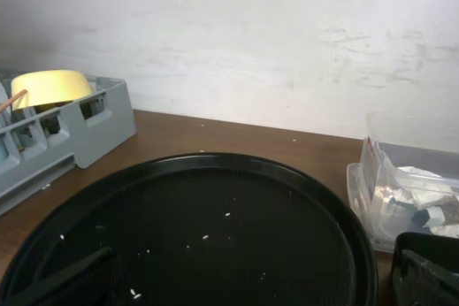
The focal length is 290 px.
distance, fingertips to the round black tray at [237, 240]: 9.5 inches
